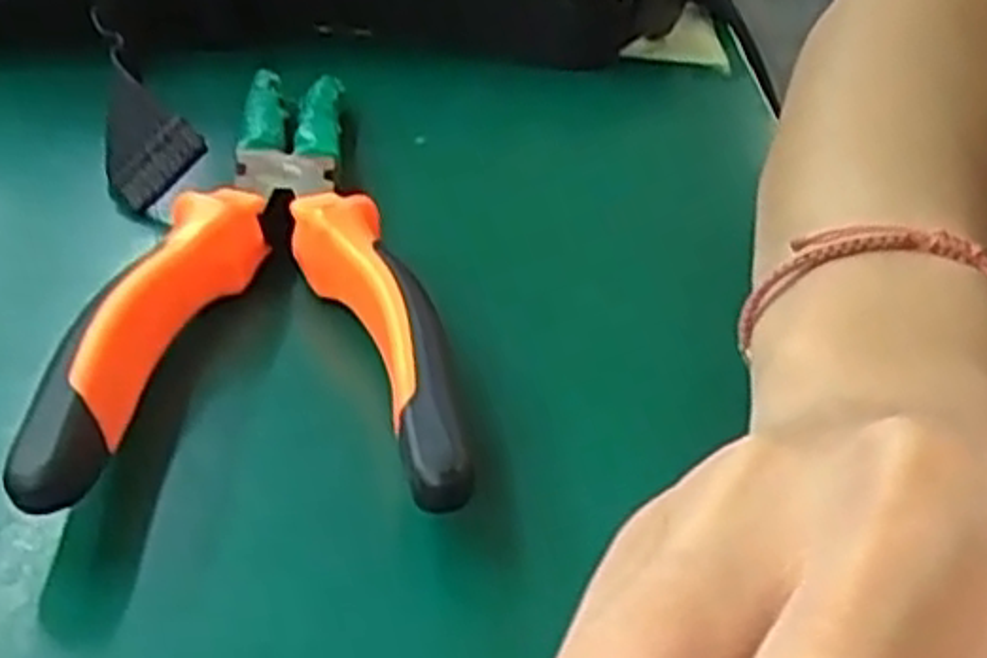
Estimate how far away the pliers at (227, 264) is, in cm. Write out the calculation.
Edges: (5, 461), (471, 458)
Real size across the line of sight: about 11.2 cm
Apparent size = sqrt((471 - 5)^2 + (461 - 458)^2) = 466 px
Focal length: about 1160 px
Depth = focal length * real size / apparent size = 1160 * 11.2 / 466 = 27.9 cm
